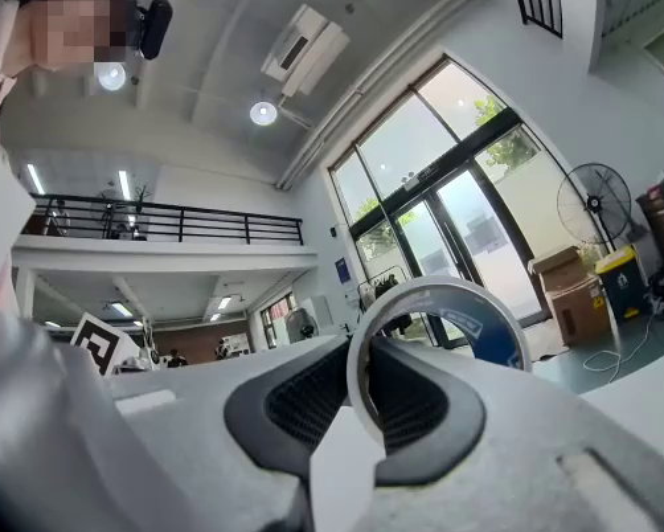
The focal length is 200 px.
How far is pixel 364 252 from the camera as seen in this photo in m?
3.949

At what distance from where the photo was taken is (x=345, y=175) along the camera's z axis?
4.262m

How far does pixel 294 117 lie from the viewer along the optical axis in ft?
12.140

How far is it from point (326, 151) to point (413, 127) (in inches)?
83.03

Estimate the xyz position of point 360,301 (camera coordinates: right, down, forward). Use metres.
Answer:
(0.496, 0.631, 3.555)

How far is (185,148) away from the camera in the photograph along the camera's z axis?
3.776m

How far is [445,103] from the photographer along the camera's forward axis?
7.696ft

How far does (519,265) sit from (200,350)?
9.027m

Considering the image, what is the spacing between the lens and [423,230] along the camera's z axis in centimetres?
293.5

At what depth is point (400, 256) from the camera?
331.2 cm

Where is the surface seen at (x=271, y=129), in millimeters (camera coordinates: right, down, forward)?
(-1673, -3487, 4473)

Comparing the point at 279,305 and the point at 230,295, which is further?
the point at 279,305

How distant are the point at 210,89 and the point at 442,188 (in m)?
5.209

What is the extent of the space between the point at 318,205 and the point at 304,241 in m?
0.952

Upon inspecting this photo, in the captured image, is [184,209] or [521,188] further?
[184,209]

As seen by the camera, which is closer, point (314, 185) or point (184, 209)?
point (184, 209)

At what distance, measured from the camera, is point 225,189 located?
4193 mm

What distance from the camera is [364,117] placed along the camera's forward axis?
3351 mm

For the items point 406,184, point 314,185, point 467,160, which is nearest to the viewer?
point 467,160

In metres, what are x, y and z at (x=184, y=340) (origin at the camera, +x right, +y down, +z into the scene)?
(-5.260, 2.745, 6.384)

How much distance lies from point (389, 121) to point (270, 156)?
11.511 ft

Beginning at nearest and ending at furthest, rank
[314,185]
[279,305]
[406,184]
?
[406,184], [314,185], [279,305]

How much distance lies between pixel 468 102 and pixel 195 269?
512.4cm
